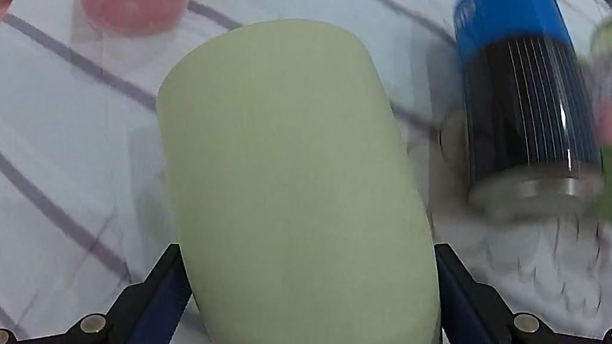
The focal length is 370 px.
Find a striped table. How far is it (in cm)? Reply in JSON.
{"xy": [37, 95], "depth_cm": 15.1}
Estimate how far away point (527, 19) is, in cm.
13.5
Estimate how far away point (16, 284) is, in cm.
11.7
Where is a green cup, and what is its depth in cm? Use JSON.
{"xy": [297, 213], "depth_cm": 8.2}
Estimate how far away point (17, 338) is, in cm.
10.7
